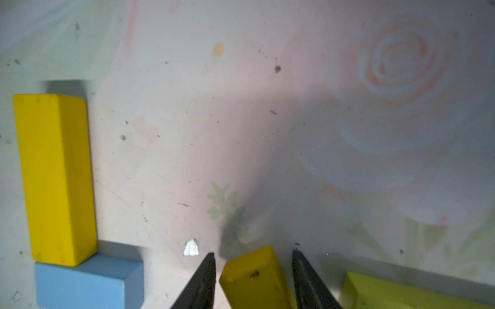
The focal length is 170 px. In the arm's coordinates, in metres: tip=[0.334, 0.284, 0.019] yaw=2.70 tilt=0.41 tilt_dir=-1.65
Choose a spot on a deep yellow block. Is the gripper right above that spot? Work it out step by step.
Deep yellow block: at (252, 278)
Going straight down, the gripper lands at: (249, 257)
Gap right in the image ≈ 0.003 m
Gap up in the image ≈ -0.004 m
Image right, in the arm's axes = (cos(yaw), sin(yaw)) = (cos(2.70), sin(2.70)) = (-0.904, 0.427)
Image up, in the arm's axes = (-sin(yaw), cos(yaw)) = (-0.427, -0.904)
Move = gap right · image right + gap up · image up = 0.003 · (-0.904, 0.427) + (-0.004) · (-0.427, -0.904) = (-0.001, 0.005) m
Goal = tip + move = (0.334, 0.284) + (-0.001, 0.005) = (0.333, 0.289) m
Distance to move = √((-0.001)² + 0.005²) = 0.005 m
Lined up (within 0.02 m)? 0.005 < 0.02, so yes
